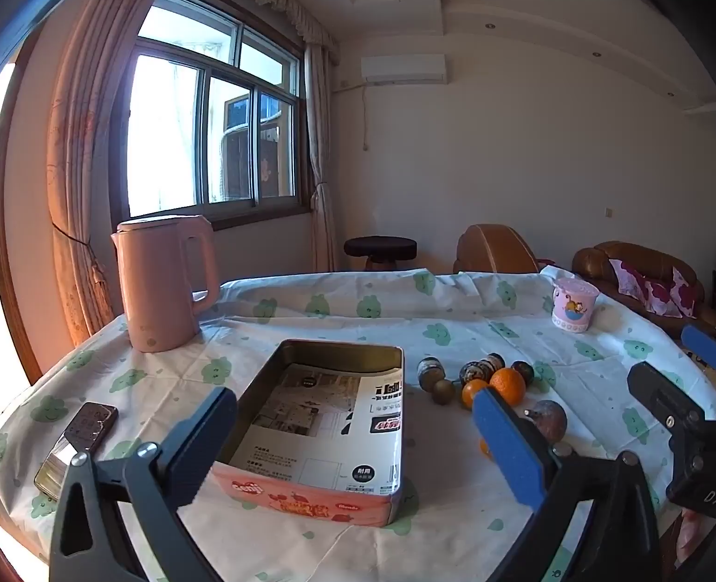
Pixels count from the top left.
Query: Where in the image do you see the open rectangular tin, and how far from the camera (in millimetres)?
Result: 325,422, 266 mm
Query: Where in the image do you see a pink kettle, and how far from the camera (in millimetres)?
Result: 165,283, 383 mm
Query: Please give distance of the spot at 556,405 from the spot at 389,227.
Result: 2527 mm.
